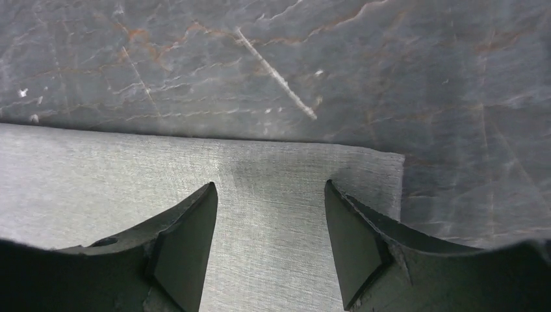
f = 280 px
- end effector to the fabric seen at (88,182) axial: 42 millimetres
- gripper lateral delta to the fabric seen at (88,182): 145 millimetres left
